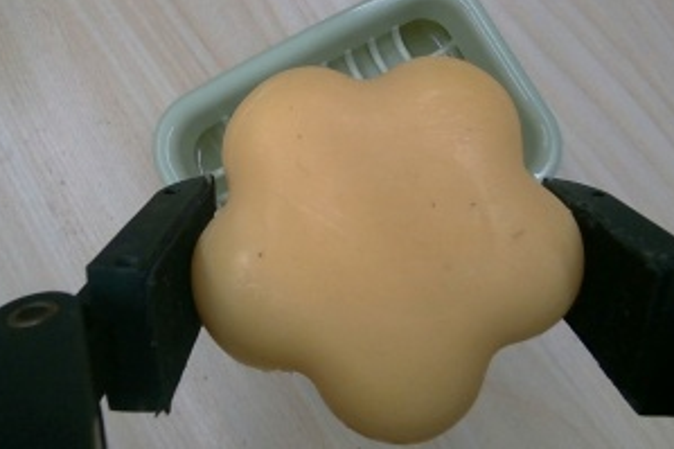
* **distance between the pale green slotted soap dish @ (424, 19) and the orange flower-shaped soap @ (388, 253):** 5.1 in
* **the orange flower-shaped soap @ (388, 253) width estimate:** 2.3 in
